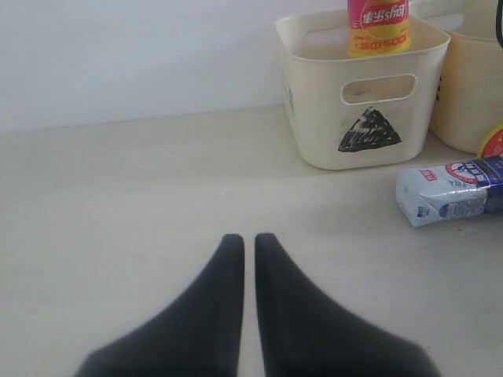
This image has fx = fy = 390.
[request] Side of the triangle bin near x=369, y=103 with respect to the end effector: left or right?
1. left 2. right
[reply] 2. right
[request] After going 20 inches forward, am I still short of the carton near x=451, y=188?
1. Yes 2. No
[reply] 2. No
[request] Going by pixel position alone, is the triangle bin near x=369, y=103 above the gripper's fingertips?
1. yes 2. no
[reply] 1. yes
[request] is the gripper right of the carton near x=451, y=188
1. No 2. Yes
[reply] 1. No
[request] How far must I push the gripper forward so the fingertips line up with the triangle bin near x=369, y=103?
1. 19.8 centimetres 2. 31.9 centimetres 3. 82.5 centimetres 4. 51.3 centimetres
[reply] 2. 31.9 centimetres
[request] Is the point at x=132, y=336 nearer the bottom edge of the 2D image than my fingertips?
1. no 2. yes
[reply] 2. yes
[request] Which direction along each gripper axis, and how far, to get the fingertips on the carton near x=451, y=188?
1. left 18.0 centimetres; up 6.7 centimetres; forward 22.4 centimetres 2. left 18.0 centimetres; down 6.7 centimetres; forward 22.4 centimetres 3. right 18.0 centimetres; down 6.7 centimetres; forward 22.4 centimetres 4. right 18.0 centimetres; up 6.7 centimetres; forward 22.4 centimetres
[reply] 3. right 18.0 centimetres; down 6.7 centimetres; forward 22.4 centimetres
